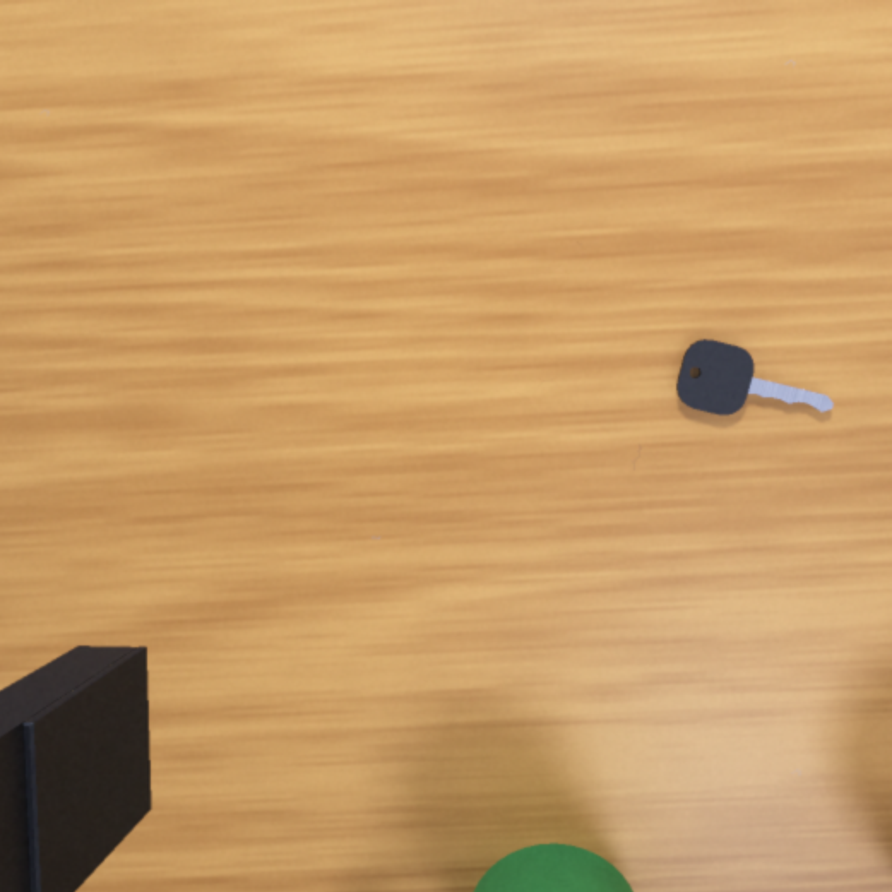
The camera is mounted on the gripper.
the key separation from fingertips	0.210 m.
the spot at (743, 136) alignment move from the gripper axis	0.067 m to the right; 0.131 m up.
fingertip-to-spot at (565, 793) distance	0.237 m.
remaining TCP advance to the spot at (743, 136)	0.193 m.
